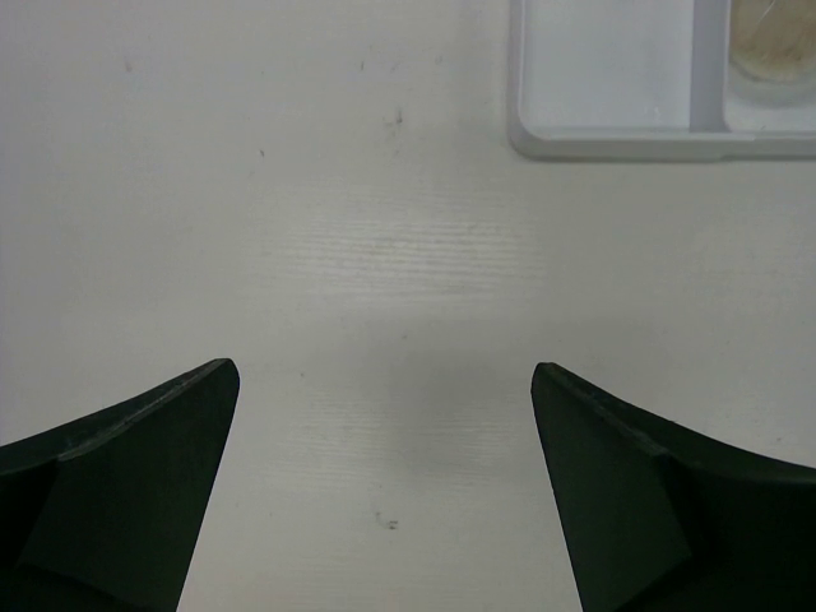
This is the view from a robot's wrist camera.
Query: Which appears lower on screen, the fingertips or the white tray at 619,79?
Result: The fingertips
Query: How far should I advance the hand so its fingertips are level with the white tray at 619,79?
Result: 23.9 centimeters
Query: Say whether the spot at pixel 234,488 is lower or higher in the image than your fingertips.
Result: Lower
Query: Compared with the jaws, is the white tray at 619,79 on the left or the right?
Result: Right
